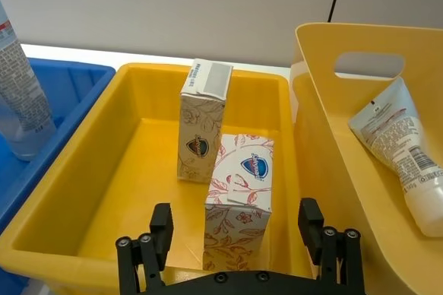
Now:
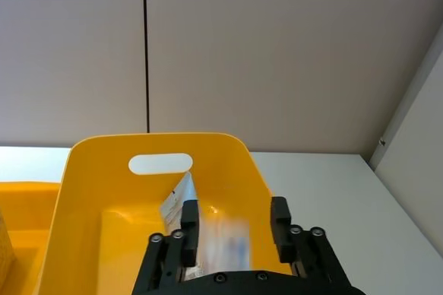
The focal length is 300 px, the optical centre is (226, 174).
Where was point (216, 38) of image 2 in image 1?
out of view
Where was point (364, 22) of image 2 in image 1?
out of view
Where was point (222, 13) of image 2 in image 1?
out of view
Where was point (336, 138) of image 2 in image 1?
out of view
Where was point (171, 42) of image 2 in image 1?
out of view
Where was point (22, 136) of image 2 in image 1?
[200, 53]
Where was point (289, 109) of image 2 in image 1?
out of view
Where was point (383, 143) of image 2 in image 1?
out of view
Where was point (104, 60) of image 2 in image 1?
out of view
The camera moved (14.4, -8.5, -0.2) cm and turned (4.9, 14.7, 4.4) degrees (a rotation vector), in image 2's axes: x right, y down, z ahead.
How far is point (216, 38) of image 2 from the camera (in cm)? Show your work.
Match in image 1: out of view, so can't triangulate
Depth ≈ 39.3 cm
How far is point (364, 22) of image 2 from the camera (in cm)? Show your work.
Match in image 1: out of view, so can't triangulate
Depth ≈ 39.2 cm
